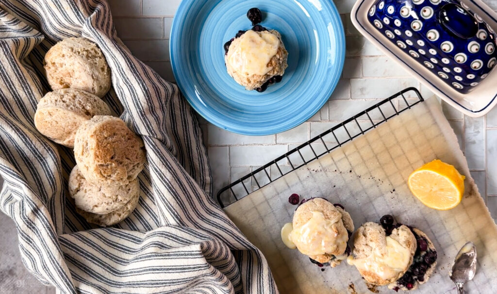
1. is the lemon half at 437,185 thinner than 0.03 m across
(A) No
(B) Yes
A
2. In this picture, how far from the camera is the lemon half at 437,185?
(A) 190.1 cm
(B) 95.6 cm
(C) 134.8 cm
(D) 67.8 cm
D
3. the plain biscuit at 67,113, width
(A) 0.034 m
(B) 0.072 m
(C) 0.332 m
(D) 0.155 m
B
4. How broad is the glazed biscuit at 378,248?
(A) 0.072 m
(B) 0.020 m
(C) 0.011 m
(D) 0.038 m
A
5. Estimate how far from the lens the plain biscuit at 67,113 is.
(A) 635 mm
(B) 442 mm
A
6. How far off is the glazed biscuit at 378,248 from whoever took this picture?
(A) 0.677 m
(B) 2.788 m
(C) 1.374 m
A
